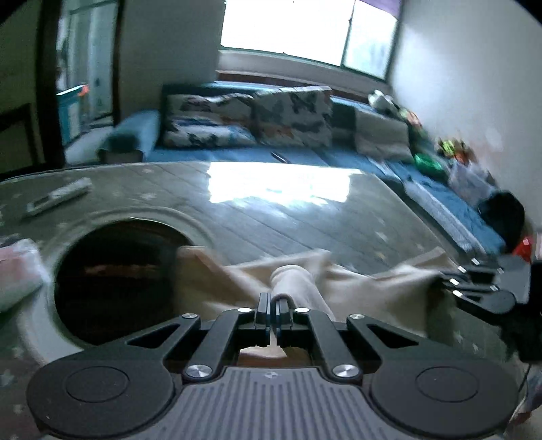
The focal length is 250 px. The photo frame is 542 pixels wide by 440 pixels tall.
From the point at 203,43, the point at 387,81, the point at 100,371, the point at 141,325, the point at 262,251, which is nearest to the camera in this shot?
the point at 100,371

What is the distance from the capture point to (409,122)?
2.013 metres

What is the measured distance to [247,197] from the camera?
47.0 centimetres

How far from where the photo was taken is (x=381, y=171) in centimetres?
164.7

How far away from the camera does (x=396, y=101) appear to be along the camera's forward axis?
2379mm

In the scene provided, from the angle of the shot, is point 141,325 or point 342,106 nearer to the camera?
point 141,325

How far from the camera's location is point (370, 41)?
210.5 cm

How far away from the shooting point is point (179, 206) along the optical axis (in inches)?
16.49

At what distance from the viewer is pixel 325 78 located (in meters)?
2.253

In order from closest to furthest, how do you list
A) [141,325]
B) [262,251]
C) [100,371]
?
1. [100,371]
2. [141,325]
3. [262,251]

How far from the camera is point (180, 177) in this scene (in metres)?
0.498

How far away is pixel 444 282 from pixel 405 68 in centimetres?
298.3

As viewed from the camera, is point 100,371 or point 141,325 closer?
point 100,371

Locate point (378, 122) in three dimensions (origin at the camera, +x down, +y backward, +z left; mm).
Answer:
(-975, -1860, -915)

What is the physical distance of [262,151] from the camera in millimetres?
1531

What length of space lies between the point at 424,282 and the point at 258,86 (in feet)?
6.331

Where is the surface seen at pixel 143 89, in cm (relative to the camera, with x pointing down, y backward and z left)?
(-112.0, -148.7, 97.8)

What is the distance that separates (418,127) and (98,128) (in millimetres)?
3920

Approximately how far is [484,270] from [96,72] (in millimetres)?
4649

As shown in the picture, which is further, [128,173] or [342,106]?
[342,106]

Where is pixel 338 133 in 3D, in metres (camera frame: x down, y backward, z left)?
(-0.858, -1.931, -0.556)

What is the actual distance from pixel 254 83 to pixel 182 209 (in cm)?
190.3

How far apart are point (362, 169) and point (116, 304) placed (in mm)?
1657
